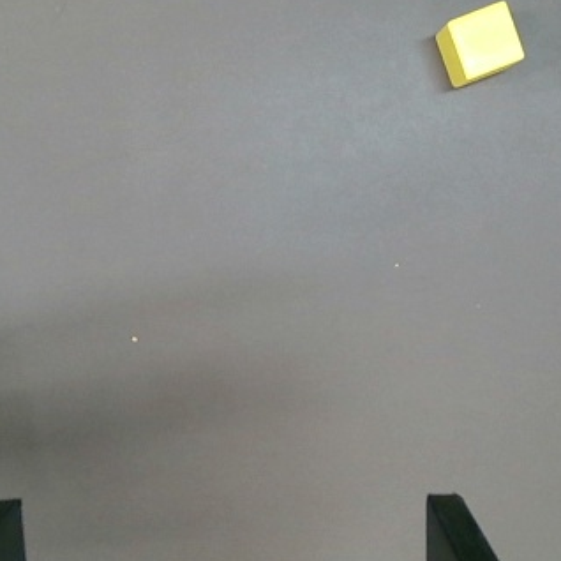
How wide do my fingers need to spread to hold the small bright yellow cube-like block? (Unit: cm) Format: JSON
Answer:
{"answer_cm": 6.0}
